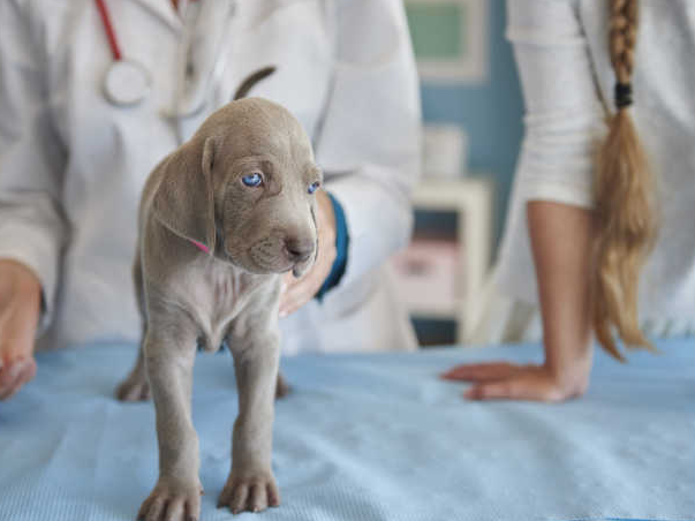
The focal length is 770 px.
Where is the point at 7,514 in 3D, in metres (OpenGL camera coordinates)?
(-0.29, -0.22, -0.64)

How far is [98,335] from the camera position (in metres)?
1.21

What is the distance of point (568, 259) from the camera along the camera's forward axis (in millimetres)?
1004

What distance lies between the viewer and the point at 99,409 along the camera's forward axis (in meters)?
0.89

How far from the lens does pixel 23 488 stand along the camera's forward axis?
2.27 ft

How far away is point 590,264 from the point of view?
1.01m

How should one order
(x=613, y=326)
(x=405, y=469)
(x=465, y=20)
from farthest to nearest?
(x=465, y=20), (x=613, y=326), (x=405, y=469)

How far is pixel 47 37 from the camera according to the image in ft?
3.75

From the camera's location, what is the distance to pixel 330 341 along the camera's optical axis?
1.31 m

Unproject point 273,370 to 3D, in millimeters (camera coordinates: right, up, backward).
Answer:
(-68, -100, -699)

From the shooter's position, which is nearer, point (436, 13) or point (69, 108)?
point (69, 108)

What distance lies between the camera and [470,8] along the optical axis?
3.43 m

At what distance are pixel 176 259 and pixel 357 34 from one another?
2.22ft

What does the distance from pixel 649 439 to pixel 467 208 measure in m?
2.24

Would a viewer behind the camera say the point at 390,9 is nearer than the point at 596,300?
No

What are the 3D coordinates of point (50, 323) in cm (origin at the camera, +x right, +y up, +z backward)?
(-48, -10, -122)

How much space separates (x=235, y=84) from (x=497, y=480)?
687 mm

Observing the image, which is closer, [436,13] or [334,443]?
[334,443]

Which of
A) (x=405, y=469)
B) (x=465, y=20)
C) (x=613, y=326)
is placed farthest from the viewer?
(x=465, y=20)

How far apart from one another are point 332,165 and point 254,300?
0.57m

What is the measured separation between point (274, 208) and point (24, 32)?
0.83 m

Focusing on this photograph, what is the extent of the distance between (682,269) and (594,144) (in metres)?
0.26

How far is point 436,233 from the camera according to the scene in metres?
3.32
